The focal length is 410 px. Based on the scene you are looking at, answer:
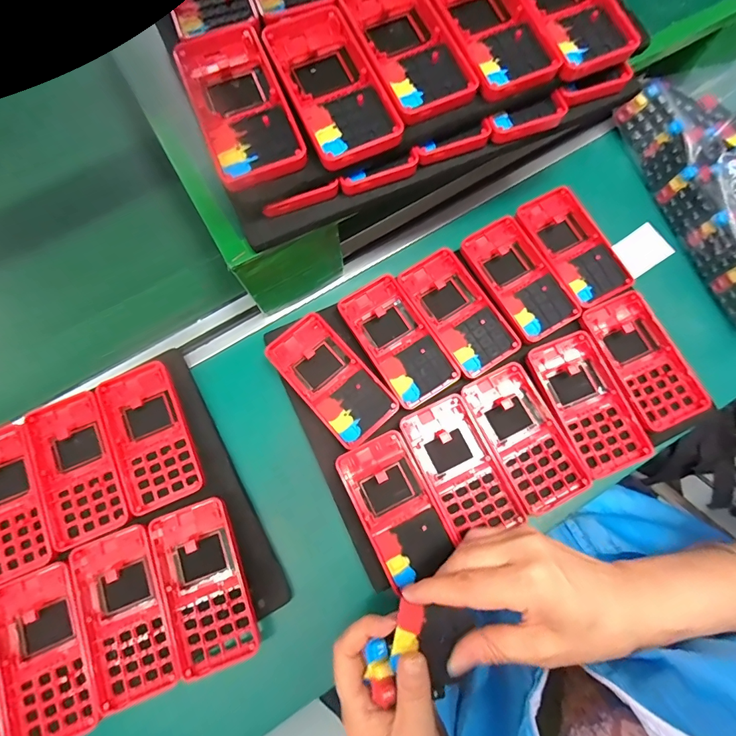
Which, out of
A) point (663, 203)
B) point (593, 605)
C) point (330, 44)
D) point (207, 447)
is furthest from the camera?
point (663, 203)

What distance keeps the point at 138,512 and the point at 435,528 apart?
0.245 meters

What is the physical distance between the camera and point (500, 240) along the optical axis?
41.1cm

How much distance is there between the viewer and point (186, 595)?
33.2cm

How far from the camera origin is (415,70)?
0.304m

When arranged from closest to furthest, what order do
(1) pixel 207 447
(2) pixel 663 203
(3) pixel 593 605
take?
1. (3) pixel 593 605
2. (1) pixel 207 447
3. (2) pixel 663 203

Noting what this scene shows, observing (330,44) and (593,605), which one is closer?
(593,605)

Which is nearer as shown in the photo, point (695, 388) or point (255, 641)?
point (255, 641)

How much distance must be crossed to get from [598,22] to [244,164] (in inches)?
11.35

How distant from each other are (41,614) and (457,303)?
1.452ft

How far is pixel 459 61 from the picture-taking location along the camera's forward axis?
302mm

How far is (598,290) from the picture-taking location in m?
0.398

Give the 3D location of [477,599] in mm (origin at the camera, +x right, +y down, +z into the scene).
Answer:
(68, 144, 257)

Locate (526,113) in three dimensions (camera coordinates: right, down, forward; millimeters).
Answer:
(125, -201, 326)

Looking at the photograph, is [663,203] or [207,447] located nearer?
[207,447]

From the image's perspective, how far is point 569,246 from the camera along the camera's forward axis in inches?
16.70

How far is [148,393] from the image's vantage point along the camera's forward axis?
1.226 feet

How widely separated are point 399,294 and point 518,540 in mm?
230

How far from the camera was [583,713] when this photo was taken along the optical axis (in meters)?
0.247

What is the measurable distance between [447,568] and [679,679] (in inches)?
5.25

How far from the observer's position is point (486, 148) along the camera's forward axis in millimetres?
328

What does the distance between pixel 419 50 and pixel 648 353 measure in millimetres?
324

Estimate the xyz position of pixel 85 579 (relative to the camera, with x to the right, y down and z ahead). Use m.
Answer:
(-0.227, 0.170, 0.333)
